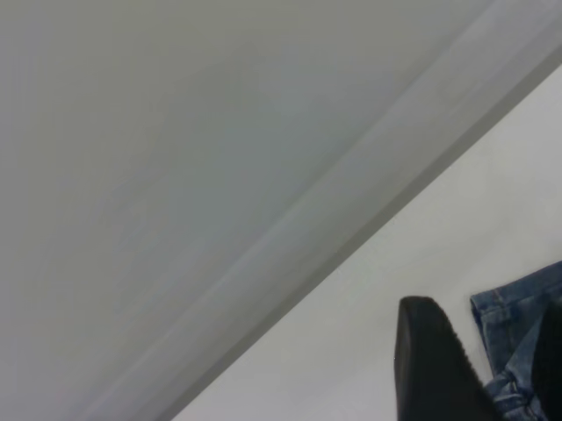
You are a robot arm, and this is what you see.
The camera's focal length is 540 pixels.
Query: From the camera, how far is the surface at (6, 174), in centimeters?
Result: 31.8 centimeters, roughly.
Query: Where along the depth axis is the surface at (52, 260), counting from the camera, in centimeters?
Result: I'd say 37.9 centimeters.
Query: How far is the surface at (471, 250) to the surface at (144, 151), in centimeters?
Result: About 25.0 centimeters, straight-line.
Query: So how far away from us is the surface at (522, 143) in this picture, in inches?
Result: It's about 17.1 inches away.
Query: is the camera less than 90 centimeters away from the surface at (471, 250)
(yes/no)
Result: yes
